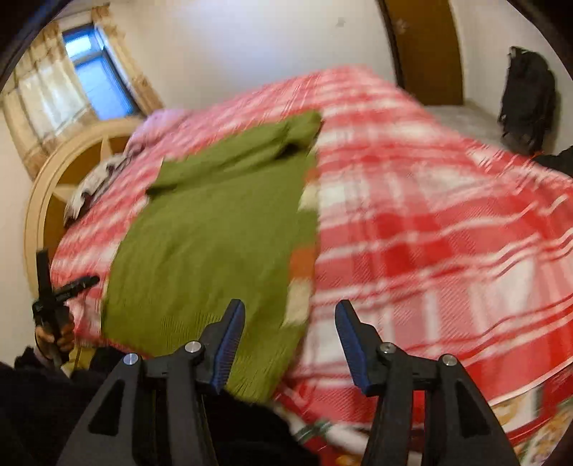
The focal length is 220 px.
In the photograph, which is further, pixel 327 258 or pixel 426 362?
pixel 327 258

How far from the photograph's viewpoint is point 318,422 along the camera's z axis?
0.429ft

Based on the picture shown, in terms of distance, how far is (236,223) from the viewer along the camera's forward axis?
273 mm

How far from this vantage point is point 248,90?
190.5 centimetres

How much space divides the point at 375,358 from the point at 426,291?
0.365 ft

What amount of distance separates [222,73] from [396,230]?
2.528 m

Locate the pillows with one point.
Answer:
(97, 183)

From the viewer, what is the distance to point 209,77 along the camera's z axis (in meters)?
1.765

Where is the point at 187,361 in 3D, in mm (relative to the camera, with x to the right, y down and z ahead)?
(-37, 42, 65)

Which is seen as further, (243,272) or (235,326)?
(243,272)

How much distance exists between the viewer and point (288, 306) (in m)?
0.196

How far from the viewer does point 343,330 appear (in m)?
0.099

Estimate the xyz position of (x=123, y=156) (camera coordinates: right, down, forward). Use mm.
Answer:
(-1136, -608, 1093)

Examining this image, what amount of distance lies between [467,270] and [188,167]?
546mm

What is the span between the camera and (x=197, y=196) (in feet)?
1.193

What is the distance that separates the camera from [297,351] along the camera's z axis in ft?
0.590

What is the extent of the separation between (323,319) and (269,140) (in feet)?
1.146

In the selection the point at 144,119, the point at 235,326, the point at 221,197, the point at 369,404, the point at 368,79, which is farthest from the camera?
the point at 144,119
